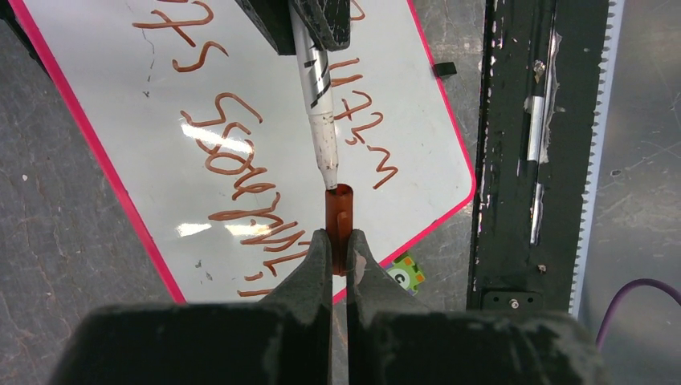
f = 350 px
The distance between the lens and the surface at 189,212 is 21.8 cm.
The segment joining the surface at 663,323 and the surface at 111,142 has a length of 59.1 cm.
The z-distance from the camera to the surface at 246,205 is 23.7 cm.
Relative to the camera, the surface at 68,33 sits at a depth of 19.2 cm.
